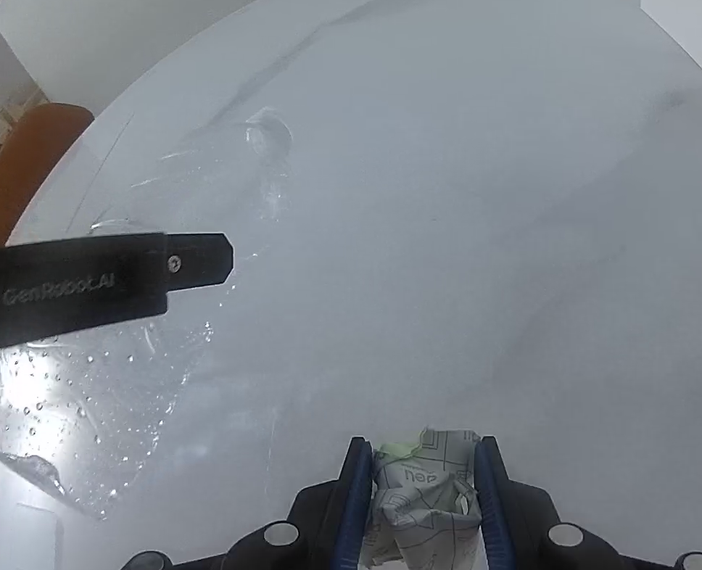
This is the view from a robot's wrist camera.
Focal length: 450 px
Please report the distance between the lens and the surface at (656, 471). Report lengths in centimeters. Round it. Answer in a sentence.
The surface at (656, 471) sits 14 centimeters from the camera.
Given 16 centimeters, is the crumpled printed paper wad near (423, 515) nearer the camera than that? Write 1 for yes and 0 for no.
1
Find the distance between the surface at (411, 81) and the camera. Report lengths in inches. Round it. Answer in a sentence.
The camera sees the surface at (411, 81) at a depth of 14 inches.
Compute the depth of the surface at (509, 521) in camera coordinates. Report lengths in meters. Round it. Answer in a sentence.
The range from the camera to the surface at (509, 521) is 0.07 meters.
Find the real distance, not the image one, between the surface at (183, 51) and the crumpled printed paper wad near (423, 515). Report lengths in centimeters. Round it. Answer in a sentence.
The straight-line distance between the surface at (183, 51) and the crumpled printed paper wad near (423, 515) is 84 centimeters.
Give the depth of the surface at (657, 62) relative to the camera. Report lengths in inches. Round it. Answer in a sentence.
The surface at (657, 62) lies at roughly 11 inches from the camera.
